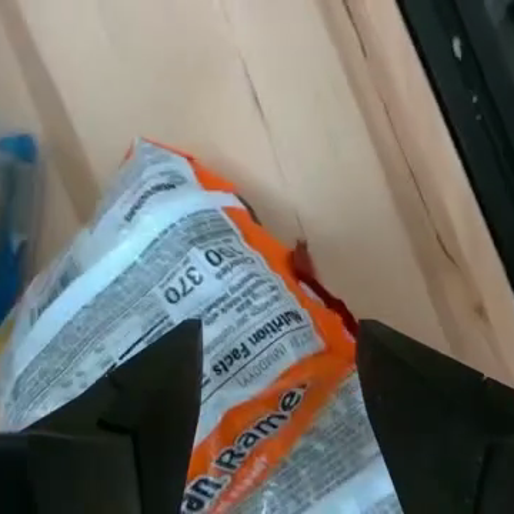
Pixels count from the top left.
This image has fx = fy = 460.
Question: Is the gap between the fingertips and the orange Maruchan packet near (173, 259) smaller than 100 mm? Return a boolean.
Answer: true

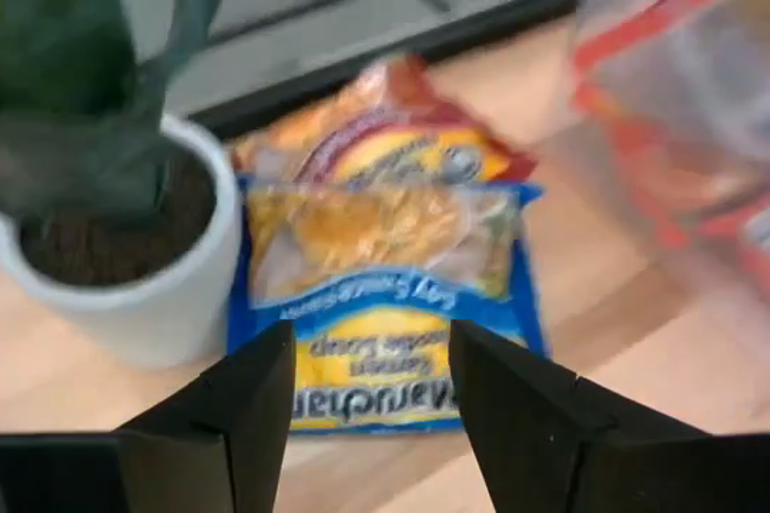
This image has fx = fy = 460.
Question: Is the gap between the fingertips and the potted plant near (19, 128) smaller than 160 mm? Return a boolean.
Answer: true

